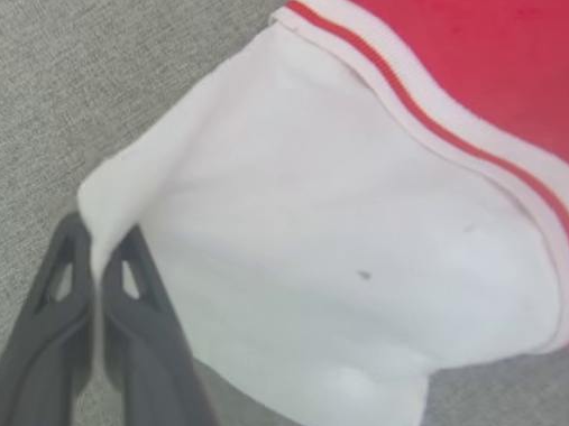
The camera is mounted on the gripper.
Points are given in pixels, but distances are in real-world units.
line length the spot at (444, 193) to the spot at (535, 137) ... 3.2 cm
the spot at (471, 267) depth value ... 14.4 cm
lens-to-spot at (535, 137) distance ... 16.3 cm
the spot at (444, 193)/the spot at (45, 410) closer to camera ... the spot at (45, 410)
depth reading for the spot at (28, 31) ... 16.8 cm
